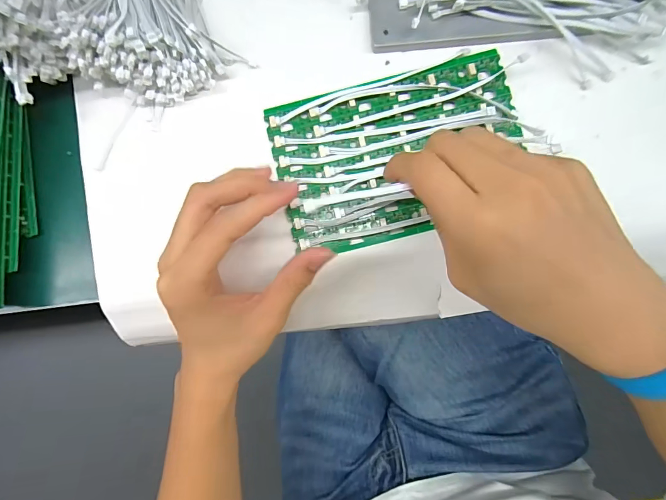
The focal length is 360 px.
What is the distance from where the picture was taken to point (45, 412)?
1644 millimetres

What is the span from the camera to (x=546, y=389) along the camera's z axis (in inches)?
14.53

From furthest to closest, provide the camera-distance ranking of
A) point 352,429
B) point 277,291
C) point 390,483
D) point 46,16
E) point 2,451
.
point 2,451 > point 352,429 > point 390,483 > point 46,16 > point 277,291

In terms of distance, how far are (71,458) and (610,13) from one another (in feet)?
7.719

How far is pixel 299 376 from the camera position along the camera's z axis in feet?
1.417

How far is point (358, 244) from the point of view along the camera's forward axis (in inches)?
10.87

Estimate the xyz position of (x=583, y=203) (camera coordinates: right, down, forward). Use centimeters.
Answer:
(11.7, -2.2, 16.9)

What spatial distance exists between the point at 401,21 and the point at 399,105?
0.063m

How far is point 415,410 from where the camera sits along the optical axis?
0.376 m

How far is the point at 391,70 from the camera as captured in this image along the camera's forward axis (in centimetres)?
27.9

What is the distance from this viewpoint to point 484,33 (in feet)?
0.898

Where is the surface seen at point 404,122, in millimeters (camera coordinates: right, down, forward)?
(54, -97, 275)

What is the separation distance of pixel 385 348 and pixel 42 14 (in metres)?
0.377

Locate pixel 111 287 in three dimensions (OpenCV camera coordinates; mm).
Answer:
(-177, 30, 289)

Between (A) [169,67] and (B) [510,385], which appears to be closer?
(A) [169,67]

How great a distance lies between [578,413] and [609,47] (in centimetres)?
34.8

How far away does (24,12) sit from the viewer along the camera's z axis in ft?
0.742

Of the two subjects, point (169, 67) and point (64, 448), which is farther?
point (64, 448)

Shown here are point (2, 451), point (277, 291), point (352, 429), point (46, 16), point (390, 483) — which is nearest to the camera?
point (277, 291)

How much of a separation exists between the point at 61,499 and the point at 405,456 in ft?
7.036

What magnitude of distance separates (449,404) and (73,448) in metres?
2.062

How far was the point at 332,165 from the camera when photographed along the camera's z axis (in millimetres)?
272

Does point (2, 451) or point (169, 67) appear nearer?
point (169, 67)
